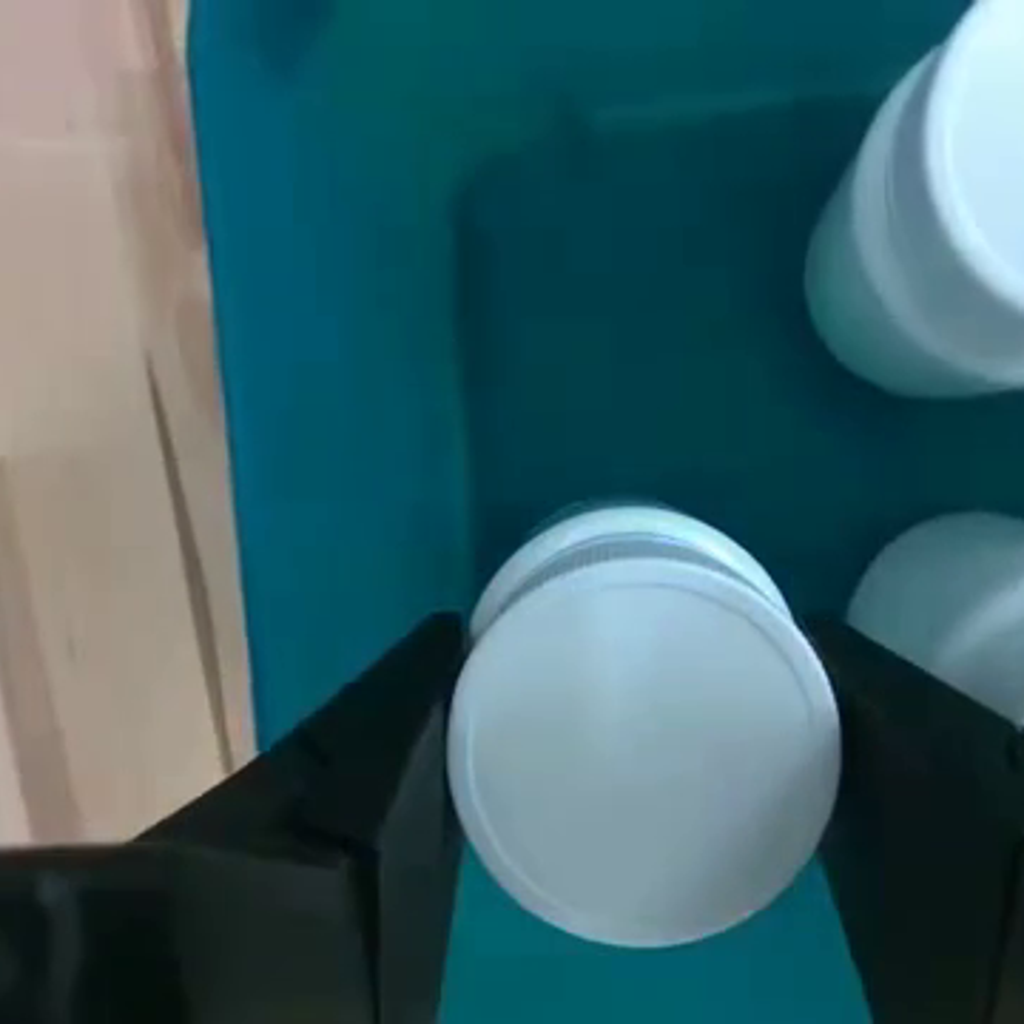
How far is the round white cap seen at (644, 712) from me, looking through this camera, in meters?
It's about 0.084 m away.
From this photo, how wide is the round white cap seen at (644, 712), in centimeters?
Close to 3.5 cm.
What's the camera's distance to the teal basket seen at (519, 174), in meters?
0.160 m.
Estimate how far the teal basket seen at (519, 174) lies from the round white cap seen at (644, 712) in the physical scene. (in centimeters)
Roughly 10.9 cm in a straight line.
